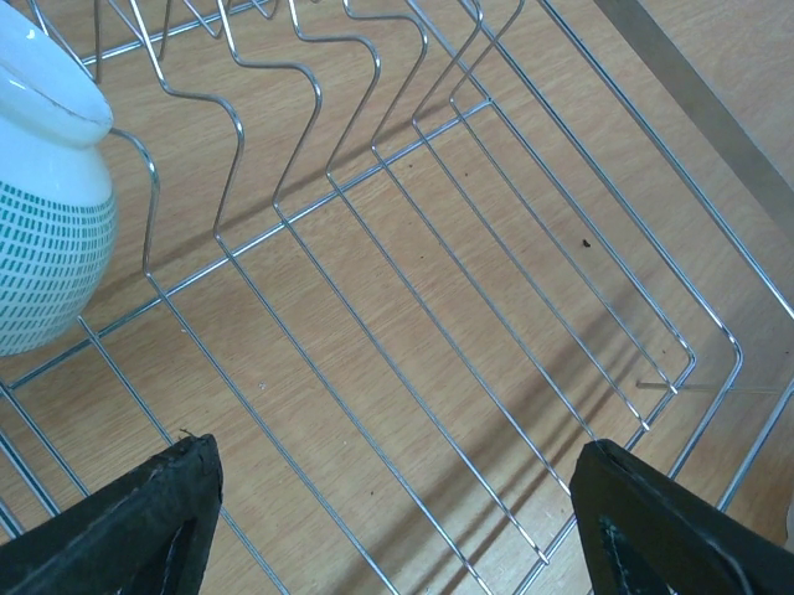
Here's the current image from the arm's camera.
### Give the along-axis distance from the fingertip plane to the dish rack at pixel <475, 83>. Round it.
about 26 cm

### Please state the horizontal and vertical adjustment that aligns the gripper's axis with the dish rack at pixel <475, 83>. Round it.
right: 5 cm and up: 6 cm

